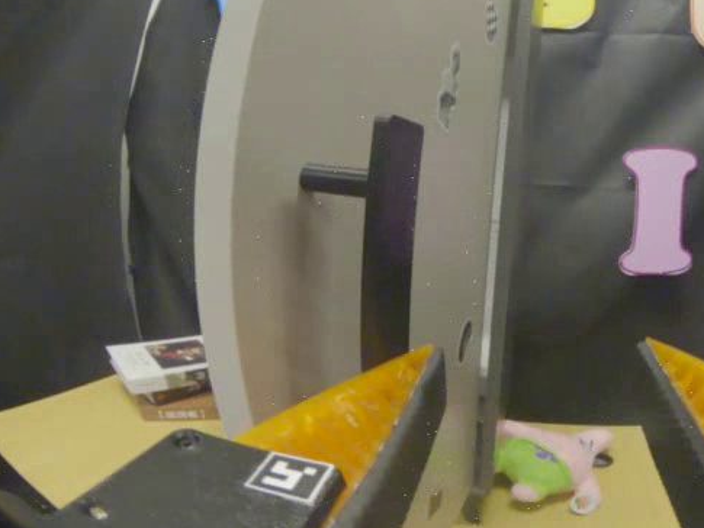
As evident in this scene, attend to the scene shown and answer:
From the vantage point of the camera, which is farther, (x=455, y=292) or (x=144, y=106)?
(x=144, y=106)

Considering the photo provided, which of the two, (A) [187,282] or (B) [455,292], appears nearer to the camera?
(B) [455,292]

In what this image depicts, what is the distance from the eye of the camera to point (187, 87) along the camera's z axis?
114.2cm

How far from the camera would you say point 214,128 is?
6.06 inches

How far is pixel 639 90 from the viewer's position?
0.749 metres

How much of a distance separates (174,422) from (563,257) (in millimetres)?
913

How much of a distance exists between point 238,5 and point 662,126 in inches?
36.56

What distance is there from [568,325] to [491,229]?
61.2cm

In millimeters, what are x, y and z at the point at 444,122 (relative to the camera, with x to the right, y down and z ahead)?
(62, -112, 305)

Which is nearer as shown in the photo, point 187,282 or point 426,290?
point 426,290

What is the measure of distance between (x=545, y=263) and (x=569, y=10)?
63.4 cm

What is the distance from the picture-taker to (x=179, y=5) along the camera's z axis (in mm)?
1115

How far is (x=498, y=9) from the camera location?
0.353m

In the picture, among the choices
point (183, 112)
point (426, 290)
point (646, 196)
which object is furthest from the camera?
point (183, 112)

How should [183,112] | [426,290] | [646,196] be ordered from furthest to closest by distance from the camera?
1. [183,112]
2. [646,196]
3. [426,290]

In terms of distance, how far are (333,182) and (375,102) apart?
0.071 metres

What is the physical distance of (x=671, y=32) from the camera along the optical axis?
68.5 centimetres

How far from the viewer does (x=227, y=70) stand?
0.149m

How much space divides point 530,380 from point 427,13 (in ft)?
3.138

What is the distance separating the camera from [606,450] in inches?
30.15

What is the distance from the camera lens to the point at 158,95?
1.178 metres

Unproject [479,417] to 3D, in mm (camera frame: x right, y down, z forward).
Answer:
(130, 209, 506)

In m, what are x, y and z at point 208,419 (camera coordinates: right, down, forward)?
(-0.324, 0.375, 0.883)
